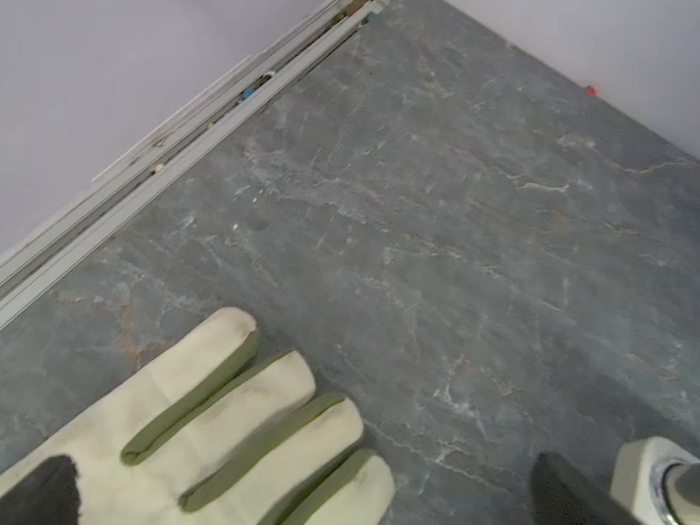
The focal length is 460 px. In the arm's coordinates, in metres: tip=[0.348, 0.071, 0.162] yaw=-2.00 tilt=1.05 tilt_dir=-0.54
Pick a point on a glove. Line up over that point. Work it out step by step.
Glove: at (200, 491)
Spot straight below the gripper: (239, 513)
Error right in the picture ≈ -0.018 m
Error up in the picture ≈ 0.008 m
Picture right, in the arm's axes = (cos(yaw), sin(yaw)) = (cos(-2.00), sin(-2.00)) = (-0.416, -0.909)
Picture up, in the arm's axes = (-sin(yaw), cos(yaw)) = (0.909, -0.416)
Move = error right · picture right + error up · picture up = -0.018 · (-0.416, -0.909) + 0.008 · (0.909, -0.416) = (0.015, 0.013) m
Target = tip + move = (0.348, 0.071) + (0.015, 0.013) = (0.363, 0.084) m
Distance to move = √(0.015² + 0.013²) = 0.01985 m
Lined up already (within 0.02 m)? 0.01985 < 0.02, so yes
